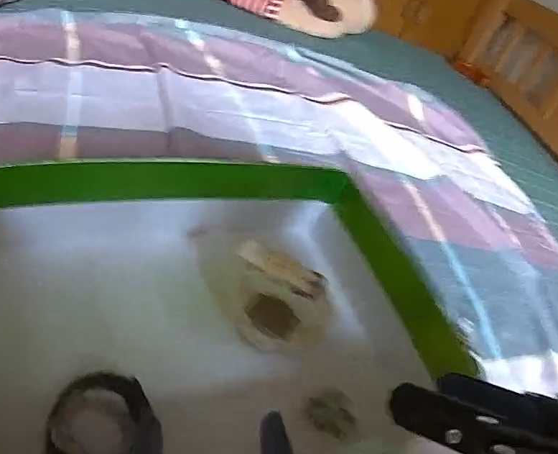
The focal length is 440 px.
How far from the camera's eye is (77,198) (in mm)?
257

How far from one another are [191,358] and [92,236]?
110 mm

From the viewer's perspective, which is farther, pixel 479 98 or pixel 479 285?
pixel 479 98

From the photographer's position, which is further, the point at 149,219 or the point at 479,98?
the point at 479,98

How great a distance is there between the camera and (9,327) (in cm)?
21.9

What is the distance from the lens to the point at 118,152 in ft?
1.240

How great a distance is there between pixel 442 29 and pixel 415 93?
890 mm

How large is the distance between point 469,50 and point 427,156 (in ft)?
3.881

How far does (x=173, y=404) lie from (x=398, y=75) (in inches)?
36.79

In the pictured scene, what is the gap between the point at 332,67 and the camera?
0.759 metres

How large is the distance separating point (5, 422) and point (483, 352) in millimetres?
394

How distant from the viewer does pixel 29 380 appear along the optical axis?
0.664 feet

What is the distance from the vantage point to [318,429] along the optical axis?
25.5 cm

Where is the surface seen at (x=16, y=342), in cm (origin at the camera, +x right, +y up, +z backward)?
(-15.0, -6.2, -21.4)

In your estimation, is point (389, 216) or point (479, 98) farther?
point (479, 98)

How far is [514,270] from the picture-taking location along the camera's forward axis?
1.695 feet

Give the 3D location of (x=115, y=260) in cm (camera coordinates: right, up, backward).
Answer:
(-11.1, -2.0, -28.5)

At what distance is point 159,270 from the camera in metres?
0.294

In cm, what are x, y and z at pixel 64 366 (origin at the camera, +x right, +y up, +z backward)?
(-11.9, -7.6, -21.7)

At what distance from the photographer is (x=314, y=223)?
0.380 metres

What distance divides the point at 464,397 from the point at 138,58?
53.5cm

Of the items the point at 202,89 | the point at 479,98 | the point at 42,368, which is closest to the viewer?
the point at 42,368

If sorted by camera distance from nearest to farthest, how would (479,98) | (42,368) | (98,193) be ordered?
(42,368), (98,193), (479,98)
